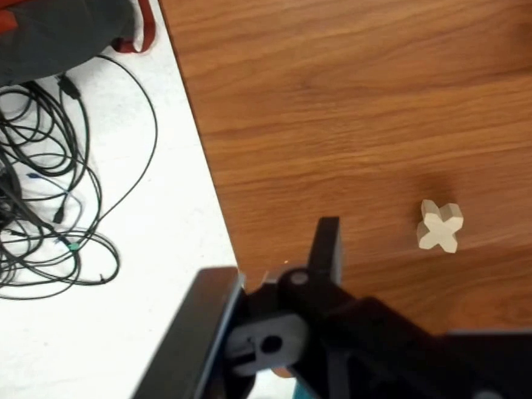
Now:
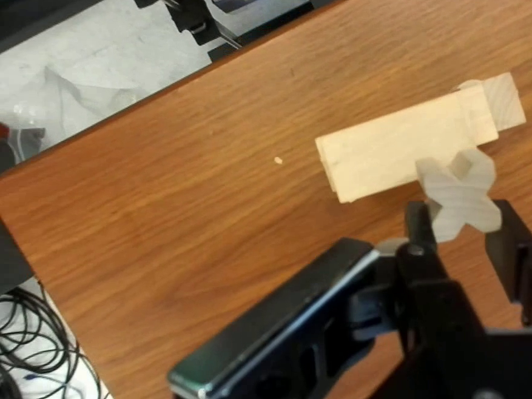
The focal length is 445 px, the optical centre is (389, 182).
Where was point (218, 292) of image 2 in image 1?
[358, 92]
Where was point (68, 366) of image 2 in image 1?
[73, 175]
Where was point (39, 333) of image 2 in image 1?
[50, 135]
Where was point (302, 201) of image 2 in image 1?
[484, 15]
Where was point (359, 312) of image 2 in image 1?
on the gripper
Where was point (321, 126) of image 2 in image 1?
out of view
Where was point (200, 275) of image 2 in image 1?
[345, 67]
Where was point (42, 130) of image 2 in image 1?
out of view
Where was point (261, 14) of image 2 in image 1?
out of view
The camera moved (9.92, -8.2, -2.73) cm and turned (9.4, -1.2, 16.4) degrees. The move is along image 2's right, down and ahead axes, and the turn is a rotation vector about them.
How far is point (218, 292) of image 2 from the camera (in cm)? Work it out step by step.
In image 1: (358, 92)
Lens distortion: small
Without the rotation = (358, 92) rotated by (-9.4, 1.2, -16.4) degrees = (354, 176)
Parallax in x = 354 − 218 = 136 px
Pixels from centre = 354 − 389 = -35 px
Depth = (focal length × move right − pixels from centre × move ahead) / parallax = (445 × 9.92 − (-35) × (-2.73)) / 136 = (4414.4 − 95.55) / 136 = 4318.85 / 136 = 31.8 cm
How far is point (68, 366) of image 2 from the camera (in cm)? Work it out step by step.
In image 1: (73, 175)
Lens distortion: small
Without the rotation = (73, 175) rotated by (-9.4, 1.2, -16.4) degrees = (100, 337)
Parallax in x = 100 − 68 = 32 px
Pixels from centre = 100 − 389 = -289 px
Depth = (focal length × move right − pixels from centre × move ahead) / parallax = (445 × 9.92 − (-289) × (-2.73)) / 32 = (4414.4 − 788.97) / 32 = 3625.43 / 32 = 113.3 cm
